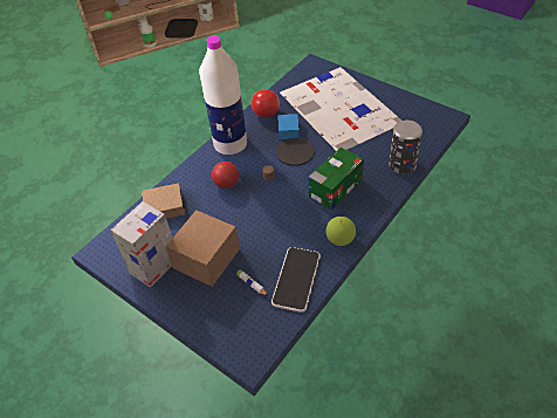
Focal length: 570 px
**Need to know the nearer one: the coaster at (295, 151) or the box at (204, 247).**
the box

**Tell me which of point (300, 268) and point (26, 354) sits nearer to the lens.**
point (300, 268)

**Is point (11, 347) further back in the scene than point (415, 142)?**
yes

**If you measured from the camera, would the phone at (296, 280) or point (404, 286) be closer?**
the phone at (296, 280)

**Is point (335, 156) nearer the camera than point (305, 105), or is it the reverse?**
point (335, 156)

